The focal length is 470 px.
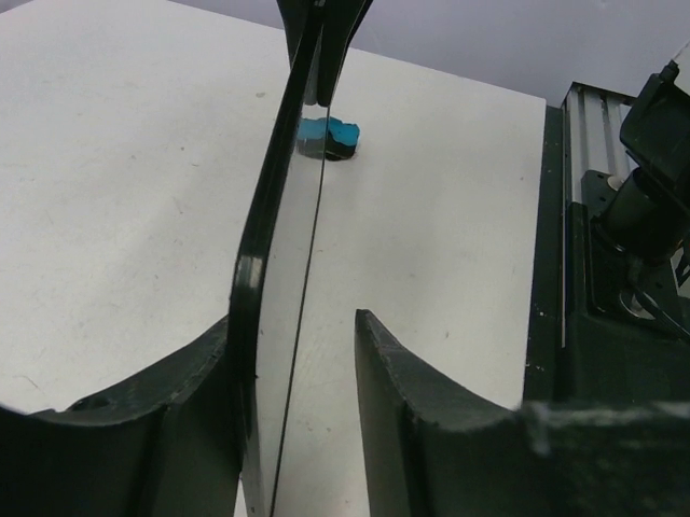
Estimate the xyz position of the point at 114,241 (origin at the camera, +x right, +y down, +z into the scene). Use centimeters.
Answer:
(-17.8, -1.3, 35.1)

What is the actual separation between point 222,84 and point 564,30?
1.404 ft

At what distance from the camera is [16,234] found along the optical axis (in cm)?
34.2

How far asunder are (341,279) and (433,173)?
0.174 m

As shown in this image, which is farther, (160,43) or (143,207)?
(160,43)

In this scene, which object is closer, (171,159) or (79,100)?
(171,159)

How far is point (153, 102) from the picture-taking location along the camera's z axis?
1.599 ft

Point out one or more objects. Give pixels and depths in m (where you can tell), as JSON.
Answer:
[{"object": "board", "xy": [280, 214]}, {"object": "black base rail", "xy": [642, 324], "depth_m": 0.366}]

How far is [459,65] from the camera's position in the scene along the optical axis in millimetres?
650

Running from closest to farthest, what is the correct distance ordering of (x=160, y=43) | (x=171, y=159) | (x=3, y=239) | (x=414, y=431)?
(x=414, y=431), (x=3, y=239), (x=171, y=159), (x=160, y=43)

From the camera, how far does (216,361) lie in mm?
94

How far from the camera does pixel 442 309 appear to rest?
35.3cm

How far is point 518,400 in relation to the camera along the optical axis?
0.309 m

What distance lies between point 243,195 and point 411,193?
155mm

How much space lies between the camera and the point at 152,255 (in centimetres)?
34.8

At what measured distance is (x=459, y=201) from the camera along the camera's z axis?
17.48 inches

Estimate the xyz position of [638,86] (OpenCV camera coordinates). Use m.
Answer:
(0.377, -0.221, 0.618)

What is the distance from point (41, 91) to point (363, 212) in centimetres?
37.0
